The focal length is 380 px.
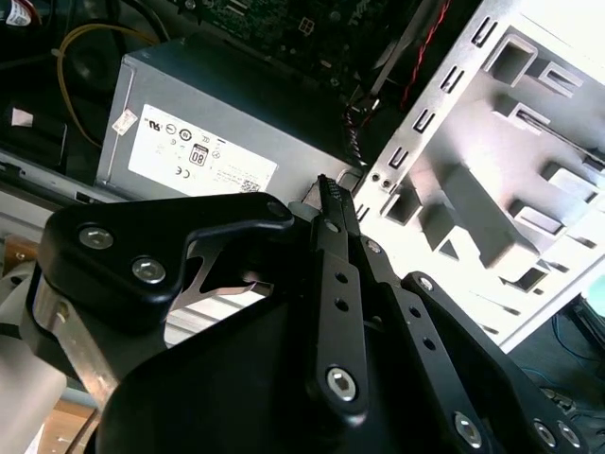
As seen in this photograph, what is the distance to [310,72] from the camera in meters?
0.319

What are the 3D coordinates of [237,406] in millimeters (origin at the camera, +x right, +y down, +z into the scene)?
(-10, 30, 61)

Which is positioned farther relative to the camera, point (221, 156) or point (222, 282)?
point (221, 156)

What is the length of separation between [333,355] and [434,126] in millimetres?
147

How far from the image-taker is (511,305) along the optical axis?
473 millimetres

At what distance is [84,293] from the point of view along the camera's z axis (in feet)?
0.237

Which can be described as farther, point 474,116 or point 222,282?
point 474,116

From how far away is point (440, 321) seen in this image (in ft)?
0.351

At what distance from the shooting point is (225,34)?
0.309 m

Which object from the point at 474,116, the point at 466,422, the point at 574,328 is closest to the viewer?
the point at 466,422

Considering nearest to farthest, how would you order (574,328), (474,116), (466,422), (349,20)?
(466,422) < (349,20) < (474,116) < (574,328)

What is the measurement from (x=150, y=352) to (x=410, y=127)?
15.8 centimetres

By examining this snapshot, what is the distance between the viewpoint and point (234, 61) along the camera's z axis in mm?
287

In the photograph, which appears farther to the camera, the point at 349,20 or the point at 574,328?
the point at 574,328

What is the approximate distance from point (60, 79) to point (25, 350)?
282 mm

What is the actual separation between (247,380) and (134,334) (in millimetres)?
25

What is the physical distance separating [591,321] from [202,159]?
1422 mm

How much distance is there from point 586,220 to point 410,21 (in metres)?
0.360

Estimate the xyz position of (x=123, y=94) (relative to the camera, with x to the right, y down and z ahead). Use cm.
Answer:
(-9.3, -6.8, 19.5)

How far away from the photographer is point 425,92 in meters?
0.175

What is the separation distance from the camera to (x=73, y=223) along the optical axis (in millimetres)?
77

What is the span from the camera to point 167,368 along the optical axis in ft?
0.204

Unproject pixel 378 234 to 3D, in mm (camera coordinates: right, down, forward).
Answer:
(86, 11, 421)
